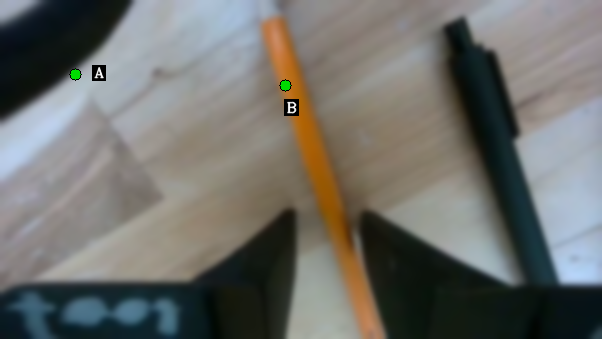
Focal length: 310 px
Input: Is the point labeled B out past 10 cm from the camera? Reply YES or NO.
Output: NO
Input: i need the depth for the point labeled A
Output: Its depth is about 8.8 cm.
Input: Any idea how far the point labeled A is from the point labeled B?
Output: About 6.2 cm.
